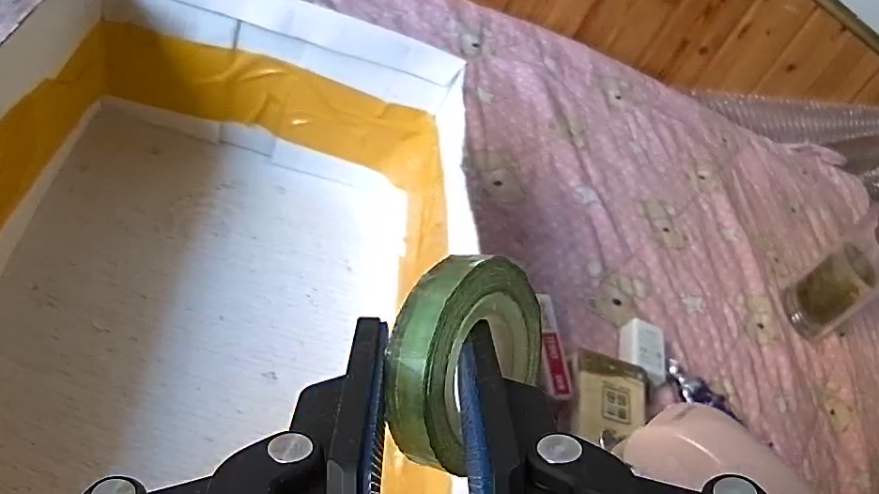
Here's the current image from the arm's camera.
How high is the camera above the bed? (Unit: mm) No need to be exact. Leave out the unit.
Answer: 286
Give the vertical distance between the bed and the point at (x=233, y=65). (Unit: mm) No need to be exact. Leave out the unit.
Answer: 68
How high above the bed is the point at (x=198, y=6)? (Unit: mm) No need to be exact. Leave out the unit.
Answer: 102
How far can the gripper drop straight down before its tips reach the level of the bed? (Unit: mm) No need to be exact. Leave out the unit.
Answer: 173
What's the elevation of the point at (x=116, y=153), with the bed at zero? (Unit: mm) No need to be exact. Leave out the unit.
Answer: 0
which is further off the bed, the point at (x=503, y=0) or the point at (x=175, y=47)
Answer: point at (x=175, y=47)
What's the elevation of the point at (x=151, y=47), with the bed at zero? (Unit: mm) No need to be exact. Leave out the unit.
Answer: 63
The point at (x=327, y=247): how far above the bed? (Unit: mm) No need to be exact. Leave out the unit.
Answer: 0
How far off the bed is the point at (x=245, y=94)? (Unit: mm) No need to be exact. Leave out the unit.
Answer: 48
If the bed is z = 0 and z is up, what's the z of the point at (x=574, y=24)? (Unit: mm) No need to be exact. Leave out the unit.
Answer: 22
